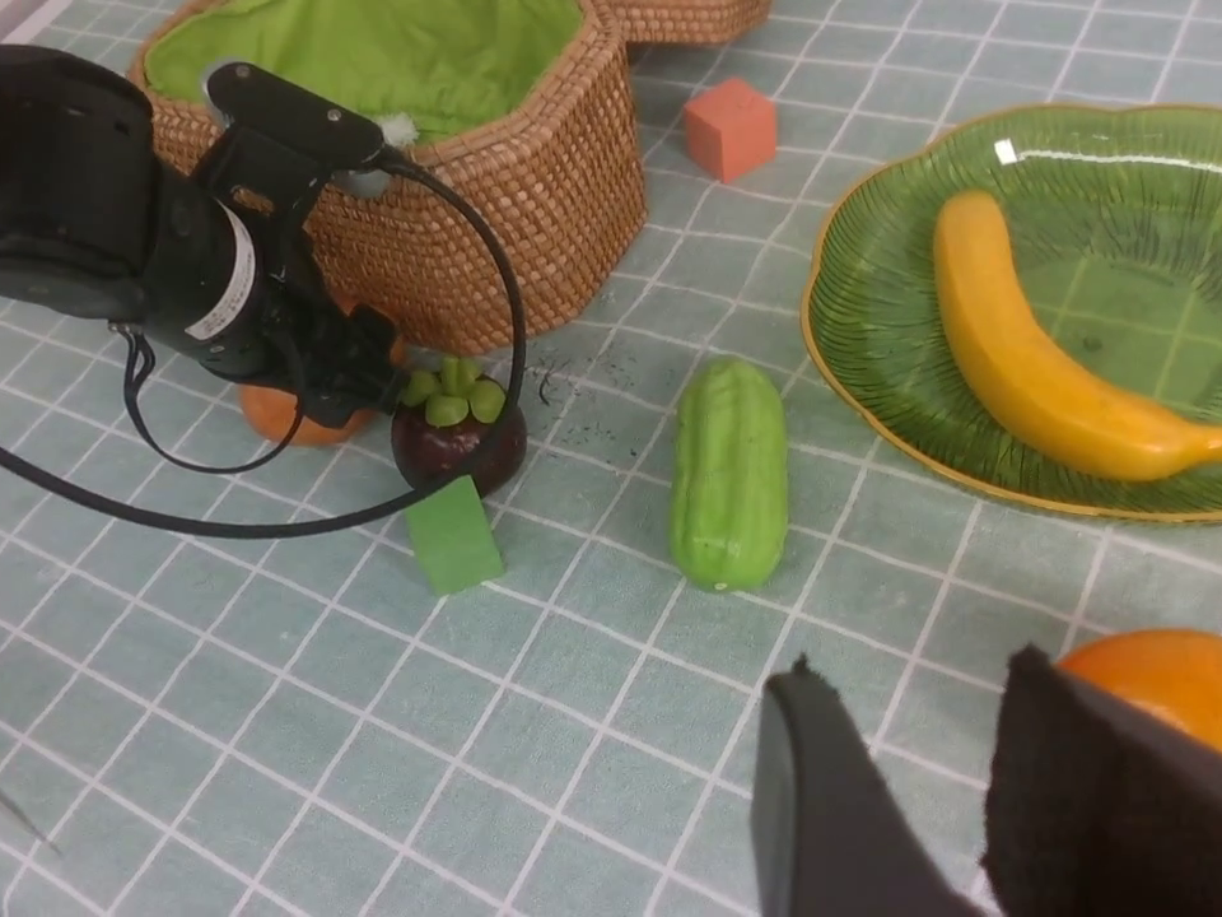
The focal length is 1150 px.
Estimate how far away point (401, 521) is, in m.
0.56
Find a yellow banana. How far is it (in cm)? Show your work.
Location: (1081, 418)
Opposite edges: (935, 256), (1179, 472)
Apparent size = √((1179 − 935)² + (472 − 256)²) = 326 px
Physical size ≈ 14.3 cm
Depth = focal length × physical size ÷ apparent size = 1150 × 14.3 ÷ 326 = 50.4 cm
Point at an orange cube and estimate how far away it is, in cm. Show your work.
Location: (730, 116)
Opposite edges: (689, 151), (774, 105)
Apparent size = √((774 − 689)² + (151 − 105)²) = 97 px
Physical size ≈ 5.3 cm
Depth = focal length × physical size ÷ apparent size = 1150 × 5.3 ÷ 97 = 62.8 cm
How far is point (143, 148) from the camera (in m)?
0.36
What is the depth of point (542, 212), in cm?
55.9
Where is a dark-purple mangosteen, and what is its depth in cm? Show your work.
Location: (453, 403)
Opposite edges: (393, 416), (526, 434)
Apparent size = √((526 − 393)² + (434 − 416)²) = 134 px
Physical size ≈ 6.3 cm
Depth = focal length × physical size ÷ apparent size = 1150 × 6.3 ÷ 134 = 54.1 cm
